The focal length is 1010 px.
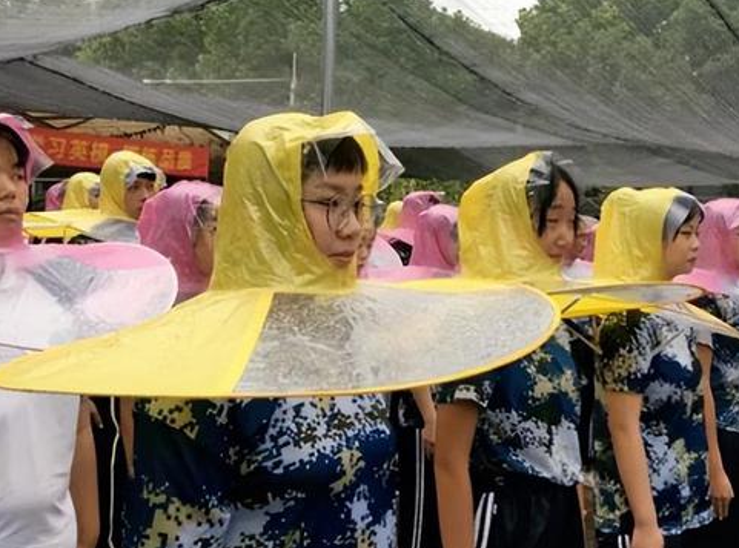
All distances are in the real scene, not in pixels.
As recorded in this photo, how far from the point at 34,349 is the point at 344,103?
4802 mm

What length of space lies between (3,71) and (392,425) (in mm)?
5137

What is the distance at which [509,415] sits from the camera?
2.18m

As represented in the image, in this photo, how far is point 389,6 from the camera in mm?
5716

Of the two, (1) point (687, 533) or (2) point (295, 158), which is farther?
(1) point (687, 533)

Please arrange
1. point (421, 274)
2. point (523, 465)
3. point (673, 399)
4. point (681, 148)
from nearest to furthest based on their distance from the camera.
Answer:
point (523, 465) < point (673, 399) < point (421, 274) < point (681, 148)

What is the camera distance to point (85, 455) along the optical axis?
231cm

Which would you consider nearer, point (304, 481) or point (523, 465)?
point (304, 481)

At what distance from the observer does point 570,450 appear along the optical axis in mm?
2215

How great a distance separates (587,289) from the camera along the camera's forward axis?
189 cm

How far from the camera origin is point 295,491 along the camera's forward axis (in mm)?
1427

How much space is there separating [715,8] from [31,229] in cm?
352

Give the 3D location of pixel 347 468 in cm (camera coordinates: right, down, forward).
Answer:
(-3, 28, 145)

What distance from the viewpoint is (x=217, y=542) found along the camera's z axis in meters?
1.40

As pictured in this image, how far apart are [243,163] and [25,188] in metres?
0.83

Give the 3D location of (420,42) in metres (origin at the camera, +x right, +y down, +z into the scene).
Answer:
(0.30, -1.39, 6.06)

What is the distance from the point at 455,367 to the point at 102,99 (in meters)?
5.88

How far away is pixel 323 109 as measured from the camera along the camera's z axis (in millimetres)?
5845

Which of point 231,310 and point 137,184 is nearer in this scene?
point 231,310

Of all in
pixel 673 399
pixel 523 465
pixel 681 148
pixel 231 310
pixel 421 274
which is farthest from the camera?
pixel 681 148

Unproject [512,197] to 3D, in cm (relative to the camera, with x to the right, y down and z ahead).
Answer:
(35, -19, 246)

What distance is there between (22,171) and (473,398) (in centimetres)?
105

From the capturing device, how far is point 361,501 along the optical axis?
1492 mm
